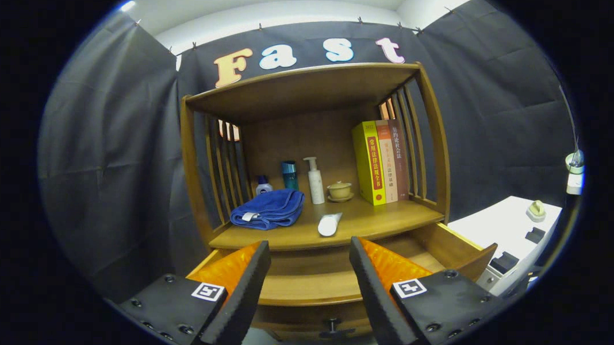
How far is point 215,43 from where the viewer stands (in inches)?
31.61

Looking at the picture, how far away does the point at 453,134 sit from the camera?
86.4 centimetres

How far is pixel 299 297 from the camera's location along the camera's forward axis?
12.24 inches

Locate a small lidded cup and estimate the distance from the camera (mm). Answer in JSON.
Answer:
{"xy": [339, 190], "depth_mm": 648}

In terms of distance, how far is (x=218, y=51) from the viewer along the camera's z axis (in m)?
0.813

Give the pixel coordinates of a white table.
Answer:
(503,224)

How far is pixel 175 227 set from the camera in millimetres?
770

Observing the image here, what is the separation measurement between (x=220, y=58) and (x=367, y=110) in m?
0.904

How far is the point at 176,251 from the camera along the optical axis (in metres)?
0.738

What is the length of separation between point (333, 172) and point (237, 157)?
15.14 inches

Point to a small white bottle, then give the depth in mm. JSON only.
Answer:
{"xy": [264, 186], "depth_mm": 700}

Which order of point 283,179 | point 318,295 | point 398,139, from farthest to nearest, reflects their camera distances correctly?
point 283,179 > point 398,139 > point 318,295

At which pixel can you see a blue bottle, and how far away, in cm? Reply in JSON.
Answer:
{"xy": [289, 175], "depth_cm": 69.6}

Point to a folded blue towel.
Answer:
(271,208)

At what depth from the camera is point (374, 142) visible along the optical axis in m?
0.529

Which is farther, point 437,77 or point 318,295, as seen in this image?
point 437,77

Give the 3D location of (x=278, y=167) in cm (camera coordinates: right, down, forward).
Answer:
(-11.1, -2.3, 72.6)

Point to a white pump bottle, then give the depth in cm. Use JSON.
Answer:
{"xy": [314, 179], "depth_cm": 67.6}

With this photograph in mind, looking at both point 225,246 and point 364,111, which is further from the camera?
point 364,111

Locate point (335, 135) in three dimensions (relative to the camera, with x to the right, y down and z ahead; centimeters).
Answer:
(10.8, -16.1, 70.3)

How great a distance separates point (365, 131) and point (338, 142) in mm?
187

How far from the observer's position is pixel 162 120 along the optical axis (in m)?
0.758

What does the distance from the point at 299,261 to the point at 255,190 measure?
0.387 m
